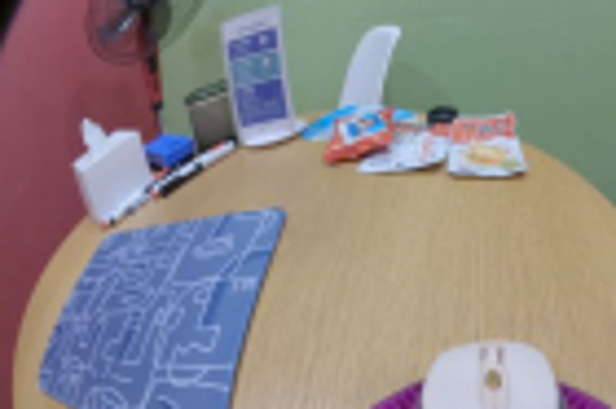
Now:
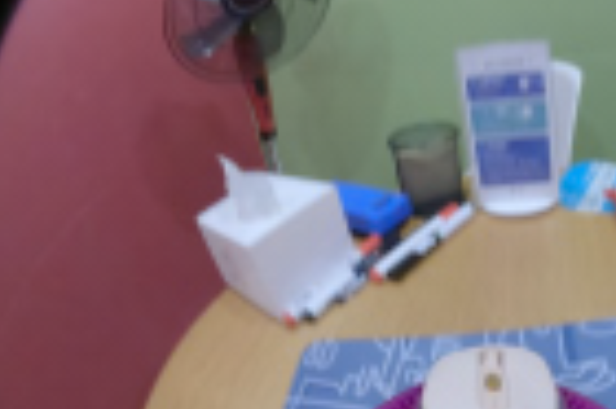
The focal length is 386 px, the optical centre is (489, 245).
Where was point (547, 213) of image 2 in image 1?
[285, 142]
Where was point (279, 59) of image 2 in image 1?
[166, 40]
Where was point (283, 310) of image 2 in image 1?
[101, 218]
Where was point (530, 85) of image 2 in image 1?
[266, 41]
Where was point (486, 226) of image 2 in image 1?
[242, 156]
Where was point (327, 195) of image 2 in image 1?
[132, 139]
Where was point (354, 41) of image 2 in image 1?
hidden
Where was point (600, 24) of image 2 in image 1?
out of view
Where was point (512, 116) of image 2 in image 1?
[257, 67]
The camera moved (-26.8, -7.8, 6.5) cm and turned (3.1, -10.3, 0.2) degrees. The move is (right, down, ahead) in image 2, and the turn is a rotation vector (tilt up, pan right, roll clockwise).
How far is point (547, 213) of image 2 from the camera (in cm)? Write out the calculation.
Match in image 1: (285, 142)
Lens distortion: too large to triangulate
Depth ~ 46.7 cm
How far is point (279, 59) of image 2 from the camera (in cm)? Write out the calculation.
Match in image 1: (166, 40)
Lens distortion: too large to triangulate
Depth ~ 77.6 cm
